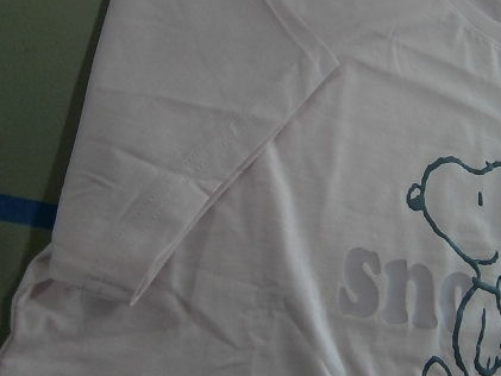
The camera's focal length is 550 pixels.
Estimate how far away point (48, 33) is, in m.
0.239
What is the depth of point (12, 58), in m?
0.229
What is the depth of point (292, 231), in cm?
27.6
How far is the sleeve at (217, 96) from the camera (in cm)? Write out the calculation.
Physical size ≈ 10.0 cm
Edge pixels: (94, 59), (290, 118)
Size in the image = sqrt((290 - 94)^2 + (118 - 59)^2) = 205 px
Distance = focal length * physical size / size in the image = 550 * 10.0 / 205 = 26.8 cm
